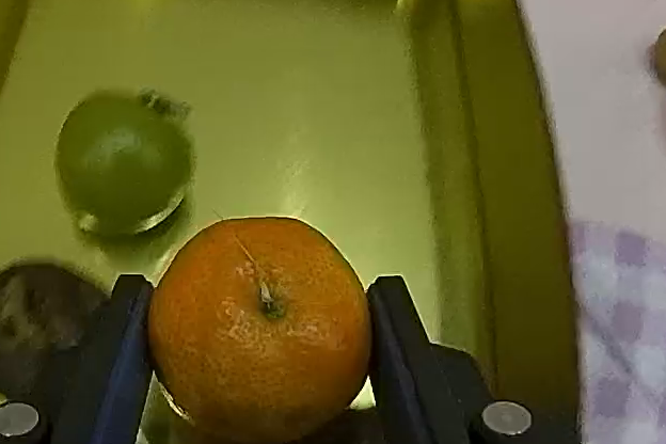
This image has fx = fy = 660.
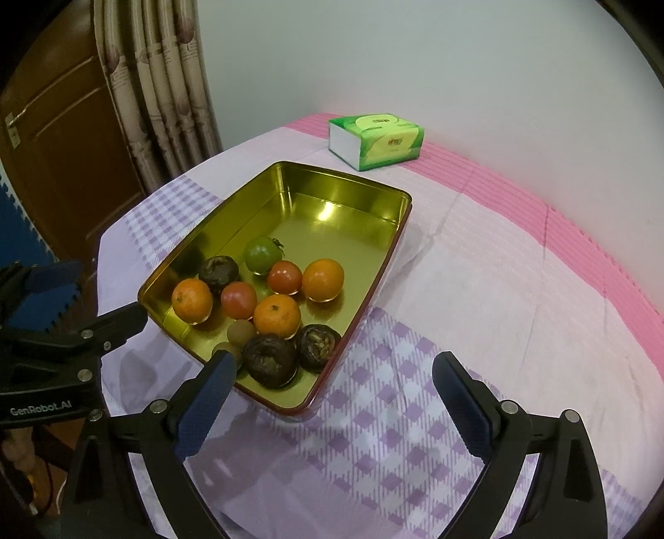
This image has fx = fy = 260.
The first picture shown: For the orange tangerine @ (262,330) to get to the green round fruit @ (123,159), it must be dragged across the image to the left.
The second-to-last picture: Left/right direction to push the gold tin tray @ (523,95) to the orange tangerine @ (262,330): left.
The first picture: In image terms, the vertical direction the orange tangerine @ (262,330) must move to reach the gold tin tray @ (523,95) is up.
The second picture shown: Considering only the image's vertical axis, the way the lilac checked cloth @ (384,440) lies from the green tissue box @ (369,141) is down.
